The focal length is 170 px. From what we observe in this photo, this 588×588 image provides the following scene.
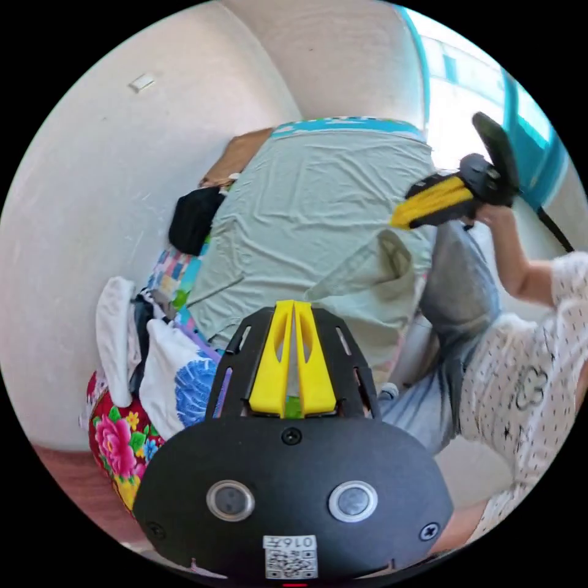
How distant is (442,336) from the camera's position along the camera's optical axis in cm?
72.5

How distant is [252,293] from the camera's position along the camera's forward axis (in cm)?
71.5

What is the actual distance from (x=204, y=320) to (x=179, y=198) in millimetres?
1087

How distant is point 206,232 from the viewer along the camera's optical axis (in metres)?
0.911

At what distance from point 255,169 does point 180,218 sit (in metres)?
0.631

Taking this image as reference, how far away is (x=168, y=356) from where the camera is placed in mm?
552

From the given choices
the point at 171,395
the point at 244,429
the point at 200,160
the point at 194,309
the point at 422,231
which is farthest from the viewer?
the point at 200,160

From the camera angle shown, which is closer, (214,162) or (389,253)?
(389,253)

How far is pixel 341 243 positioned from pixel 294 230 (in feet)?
0.692

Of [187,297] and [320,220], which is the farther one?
[187,297]

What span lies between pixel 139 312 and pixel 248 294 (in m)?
0.624

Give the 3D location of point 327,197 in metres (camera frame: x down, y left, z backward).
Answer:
(-0.442, -0.141, -0.667)

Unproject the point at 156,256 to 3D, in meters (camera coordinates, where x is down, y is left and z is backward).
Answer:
(-0.348, 1.134, -1.116)

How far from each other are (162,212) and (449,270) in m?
1.879

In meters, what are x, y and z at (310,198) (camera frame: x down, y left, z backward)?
(-0.453, -0.066, -0.700)

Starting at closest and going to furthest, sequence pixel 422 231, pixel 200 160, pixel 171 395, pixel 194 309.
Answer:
pixel 422 231
pixel 171 395
pixel 194 309
pixel 200 160

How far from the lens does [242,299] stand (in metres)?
0.728

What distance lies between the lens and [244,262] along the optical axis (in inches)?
30.21

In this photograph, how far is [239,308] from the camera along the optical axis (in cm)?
72.6

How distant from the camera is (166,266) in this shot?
1100 mm

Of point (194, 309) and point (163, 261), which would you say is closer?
point (194, 309)

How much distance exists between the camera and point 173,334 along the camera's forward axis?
654 millimetres

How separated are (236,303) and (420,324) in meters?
1.395
